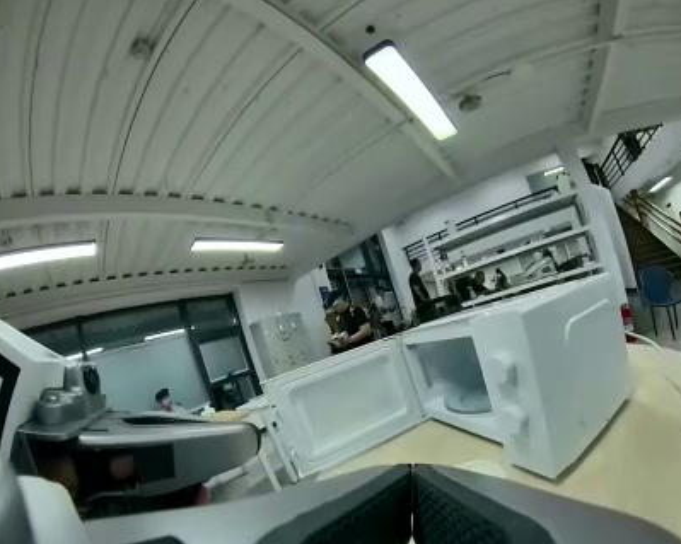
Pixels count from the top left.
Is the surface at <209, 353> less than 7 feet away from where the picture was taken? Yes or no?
no
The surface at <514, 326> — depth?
0.8 feet
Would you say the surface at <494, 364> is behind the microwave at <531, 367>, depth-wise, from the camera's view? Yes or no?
yes
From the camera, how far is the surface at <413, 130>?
7.7 feet
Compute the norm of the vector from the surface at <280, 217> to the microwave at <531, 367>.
11.7 feet
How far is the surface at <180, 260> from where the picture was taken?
12.5 feet
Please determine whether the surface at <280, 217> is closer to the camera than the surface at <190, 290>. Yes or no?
yes
